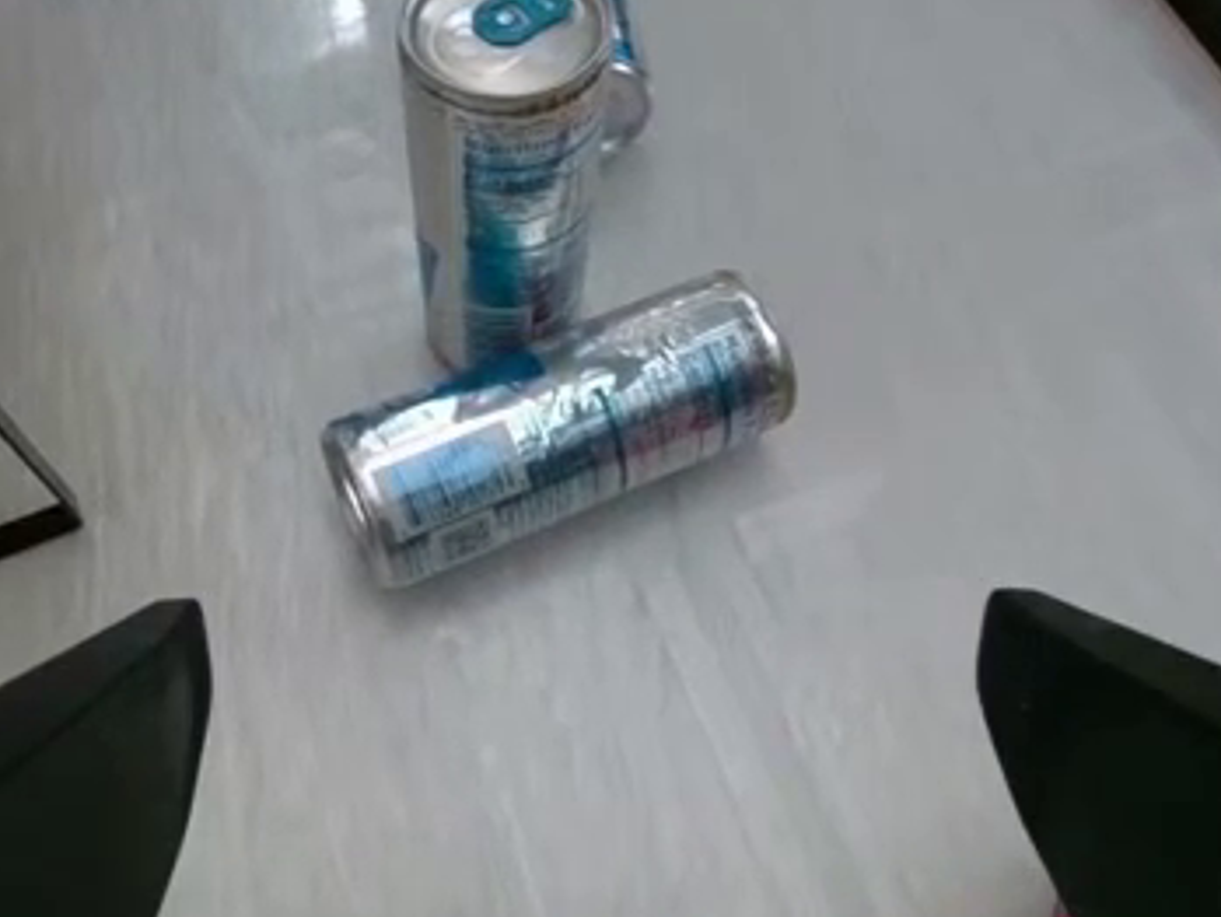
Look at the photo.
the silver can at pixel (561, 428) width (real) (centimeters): 4.7
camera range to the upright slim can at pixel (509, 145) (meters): 0.274
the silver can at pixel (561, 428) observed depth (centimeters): 31.7
